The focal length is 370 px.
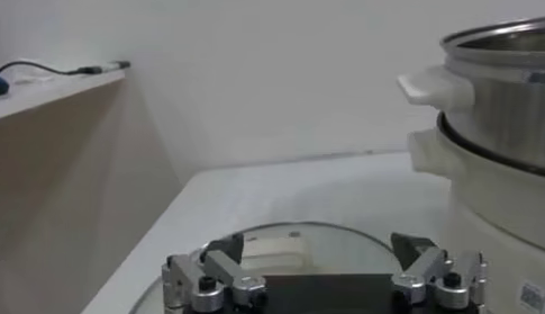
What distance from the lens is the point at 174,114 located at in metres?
0.697

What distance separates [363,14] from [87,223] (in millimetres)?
690

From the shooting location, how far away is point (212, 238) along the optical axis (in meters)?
0.488

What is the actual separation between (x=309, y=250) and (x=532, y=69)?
21.6 centimetres

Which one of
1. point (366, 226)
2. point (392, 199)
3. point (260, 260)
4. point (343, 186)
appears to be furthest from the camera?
point (343, 186)

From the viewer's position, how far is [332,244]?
0.423 meters

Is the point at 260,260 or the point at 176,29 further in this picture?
the point at 176,29

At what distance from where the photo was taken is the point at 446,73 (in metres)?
0.277

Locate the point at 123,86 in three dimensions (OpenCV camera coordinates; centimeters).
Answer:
(-27.2, -12.9, 69.3)

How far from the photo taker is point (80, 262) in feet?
2.781

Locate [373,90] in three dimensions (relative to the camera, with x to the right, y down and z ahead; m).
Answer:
(0.176, -0.115, 0.628)

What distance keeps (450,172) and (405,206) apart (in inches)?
8.09

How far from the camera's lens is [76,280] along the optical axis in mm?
868

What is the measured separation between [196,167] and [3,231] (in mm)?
475

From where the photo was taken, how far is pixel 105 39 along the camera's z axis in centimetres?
66.9

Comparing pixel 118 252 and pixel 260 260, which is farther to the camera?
pixel 118 252

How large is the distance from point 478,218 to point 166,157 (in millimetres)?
580

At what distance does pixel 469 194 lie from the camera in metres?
0.283

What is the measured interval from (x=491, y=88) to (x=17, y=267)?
101.2cm

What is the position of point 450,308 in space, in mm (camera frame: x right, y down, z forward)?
(74, 63, 148)

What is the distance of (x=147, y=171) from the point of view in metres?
0.746

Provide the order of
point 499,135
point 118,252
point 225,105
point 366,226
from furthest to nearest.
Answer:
1. point 118,252
2. point 225,105
3. point 366,226
4. point 499,135

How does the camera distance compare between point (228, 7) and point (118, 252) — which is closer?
point (228, 7)
